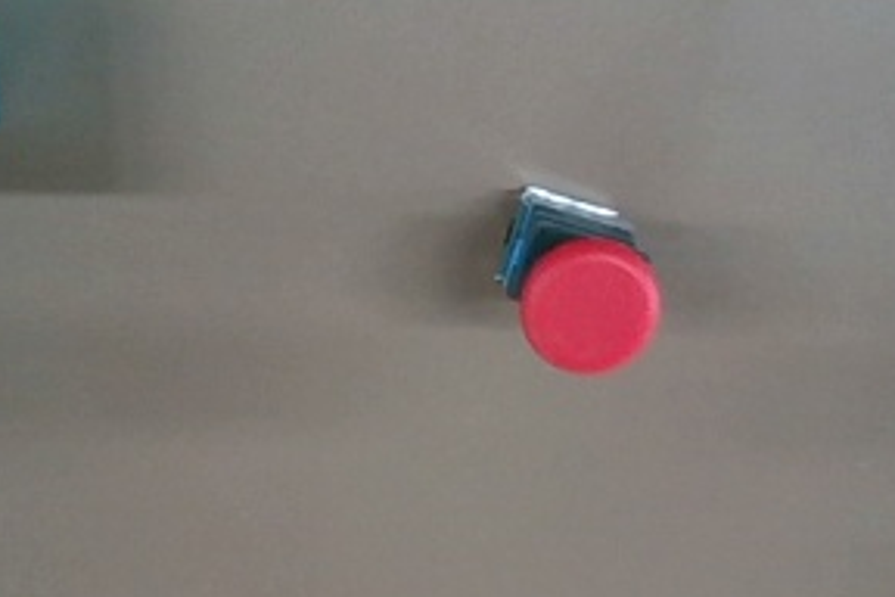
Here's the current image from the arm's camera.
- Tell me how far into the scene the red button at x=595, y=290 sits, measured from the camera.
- 0.330 metres.
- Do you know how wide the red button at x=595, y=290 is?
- 0.038 metres.
